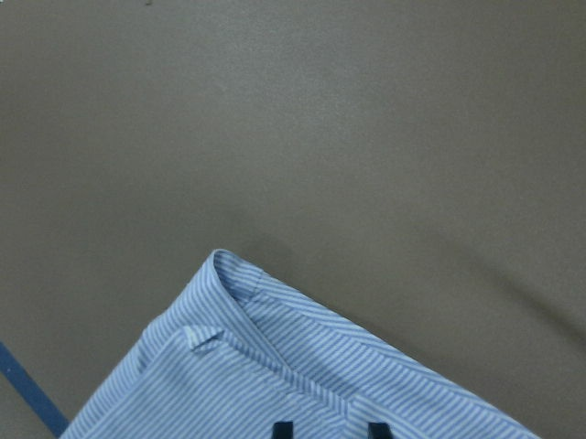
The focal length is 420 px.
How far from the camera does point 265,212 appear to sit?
7.70 inches

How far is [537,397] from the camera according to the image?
163 mm

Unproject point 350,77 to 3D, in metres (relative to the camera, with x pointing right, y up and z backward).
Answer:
(0.026, 0.065, -0.196)

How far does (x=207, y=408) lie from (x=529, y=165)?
167 millimetres

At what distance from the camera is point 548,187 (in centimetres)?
17.0

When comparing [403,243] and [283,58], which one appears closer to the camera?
[403,243]

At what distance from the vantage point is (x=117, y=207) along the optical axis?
0.210m

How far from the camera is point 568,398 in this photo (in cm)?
16.1

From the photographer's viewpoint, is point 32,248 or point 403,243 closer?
point 403,243

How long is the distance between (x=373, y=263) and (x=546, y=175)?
78mm

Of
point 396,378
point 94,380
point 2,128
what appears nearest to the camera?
point 396,378

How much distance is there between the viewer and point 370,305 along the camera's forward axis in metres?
0.180

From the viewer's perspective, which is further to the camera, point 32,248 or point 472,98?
point 32,248

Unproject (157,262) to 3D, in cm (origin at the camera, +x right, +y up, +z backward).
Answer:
(-6.5, -2.1, -20.1)

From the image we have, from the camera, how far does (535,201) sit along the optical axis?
0.171 m

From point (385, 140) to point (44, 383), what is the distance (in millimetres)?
199

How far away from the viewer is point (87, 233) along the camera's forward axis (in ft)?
0.692

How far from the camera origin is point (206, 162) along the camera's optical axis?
0.204m

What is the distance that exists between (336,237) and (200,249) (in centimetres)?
6.4

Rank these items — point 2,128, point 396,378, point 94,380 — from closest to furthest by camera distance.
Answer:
point 396,378 → point 94,380 → point 2,128

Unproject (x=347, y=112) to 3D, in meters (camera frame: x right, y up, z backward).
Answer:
(0.024, 0.048, -0.194)

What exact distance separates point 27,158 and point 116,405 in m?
0.137

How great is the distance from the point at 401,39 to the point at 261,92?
2.71 inches
